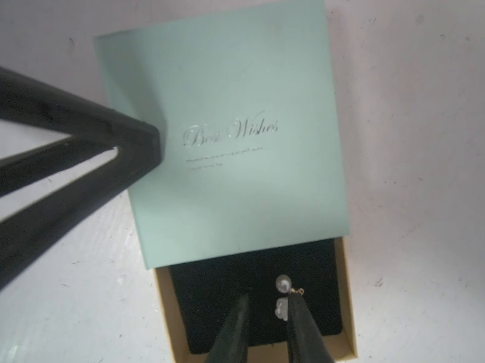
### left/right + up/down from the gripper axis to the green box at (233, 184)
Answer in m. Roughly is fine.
0.01 metres to the left; 0.05 metres up

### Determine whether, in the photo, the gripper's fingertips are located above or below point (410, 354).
above

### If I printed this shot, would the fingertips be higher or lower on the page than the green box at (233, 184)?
lower

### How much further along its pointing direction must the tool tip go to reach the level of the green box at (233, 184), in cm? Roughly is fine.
2 centimetres

